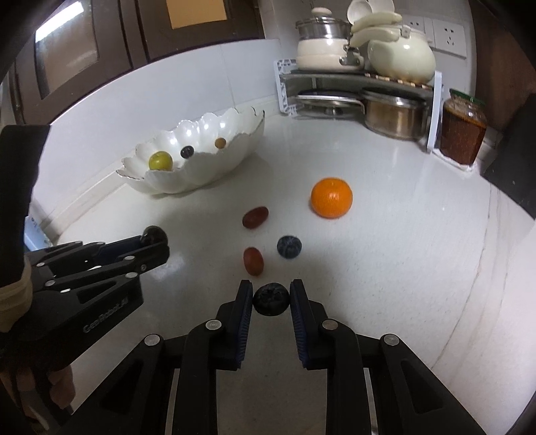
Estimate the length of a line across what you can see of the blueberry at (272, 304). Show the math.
Physical size: about 1.9 cm
Opposite edges: (266, 284), (276, 316)
Size in the image = sqrt((276 - 266)^2 + (316 - 284)^2) = 34 px
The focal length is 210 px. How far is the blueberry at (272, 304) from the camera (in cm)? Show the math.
Distance from the camera = focal length * physical size / size in the image = 210 * 1.9 / 34 = 11.7 cm
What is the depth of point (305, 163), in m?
0.310
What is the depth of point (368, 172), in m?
0.272
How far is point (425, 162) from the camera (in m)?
0.281
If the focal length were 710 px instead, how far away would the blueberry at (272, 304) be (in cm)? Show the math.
Distance from the camera = focal length * physical size / size in the image = 710 * 1.9 / 34 = 39.7 cm
